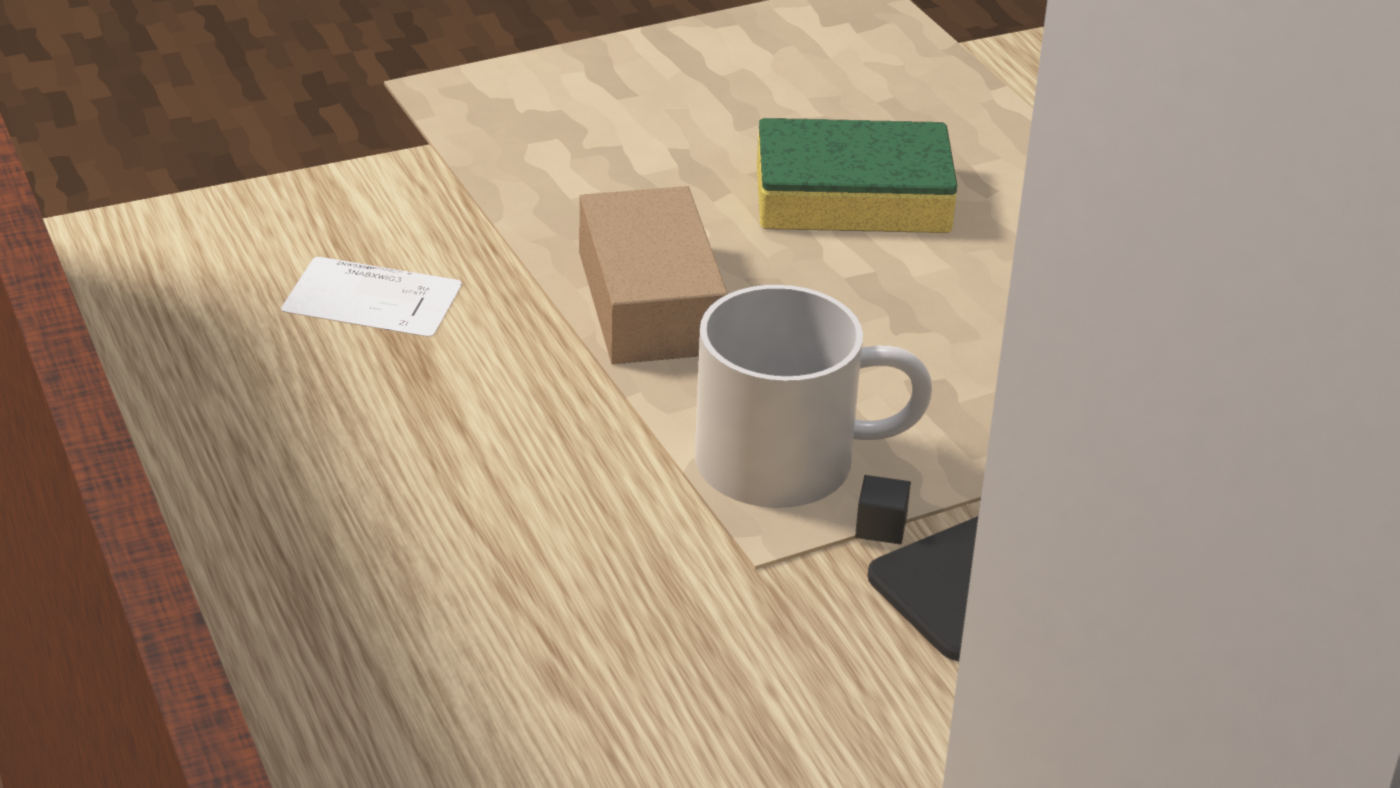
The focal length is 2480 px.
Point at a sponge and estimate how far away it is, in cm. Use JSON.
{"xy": [855, 175], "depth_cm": 139.7}
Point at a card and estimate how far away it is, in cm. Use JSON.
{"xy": [372, 296], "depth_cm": 134.6}
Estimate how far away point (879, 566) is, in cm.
117.2
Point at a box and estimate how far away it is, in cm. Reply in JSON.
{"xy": [648, 271], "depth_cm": 130.1}
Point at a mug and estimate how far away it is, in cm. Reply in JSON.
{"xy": [788, 416], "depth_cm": 117.9}
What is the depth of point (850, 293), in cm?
136.1
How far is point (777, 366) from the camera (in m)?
1.254
